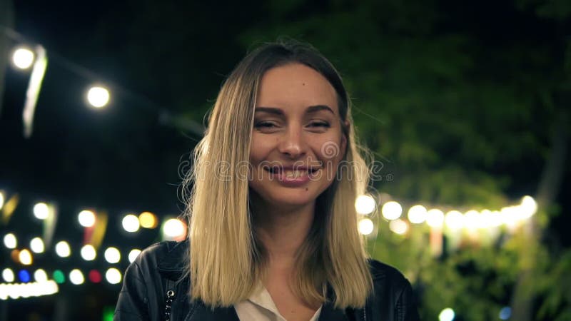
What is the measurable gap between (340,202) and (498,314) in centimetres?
701

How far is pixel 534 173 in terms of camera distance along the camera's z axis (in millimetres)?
10508

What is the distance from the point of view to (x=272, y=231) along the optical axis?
221 centimetres

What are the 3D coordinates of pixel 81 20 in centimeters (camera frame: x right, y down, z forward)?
(-270, -185, 1075)

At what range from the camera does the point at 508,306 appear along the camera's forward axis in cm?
989

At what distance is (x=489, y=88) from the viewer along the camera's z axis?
7.88 metres

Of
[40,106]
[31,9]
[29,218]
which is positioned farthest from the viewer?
[40,106]

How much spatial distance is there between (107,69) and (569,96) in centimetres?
534

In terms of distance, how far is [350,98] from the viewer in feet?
7.85

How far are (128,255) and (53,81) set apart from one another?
5.97 metres

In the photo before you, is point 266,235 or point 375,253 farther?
point 375,253

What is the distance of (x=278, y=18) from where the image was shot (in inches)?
310

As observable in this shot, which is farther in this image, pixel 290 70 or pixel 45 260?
pixel 45 260

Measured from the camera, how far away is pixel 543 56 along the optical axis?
8.04 m

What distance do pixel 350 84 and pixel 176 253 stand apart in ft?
16.7

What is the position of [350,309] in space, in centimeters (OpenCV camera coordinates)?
(17, 40, 218)

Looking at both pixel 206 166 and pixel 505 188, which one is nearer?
pixel 206 166

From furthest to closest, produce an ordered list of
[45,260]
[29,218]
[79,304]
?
[79,304] → [45,260] → [29,218]

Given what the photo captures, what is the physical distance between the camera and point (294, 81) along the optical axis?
2125 mm

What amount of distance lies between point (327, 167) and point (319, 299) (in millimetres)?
354

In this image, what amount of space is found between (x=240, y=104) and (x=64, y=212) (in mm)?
7560

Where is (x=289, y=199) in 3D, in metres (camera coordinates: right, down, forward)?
(0.01, 0.10, 2.08)

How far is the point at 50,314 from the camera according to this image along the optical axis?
2708 cm
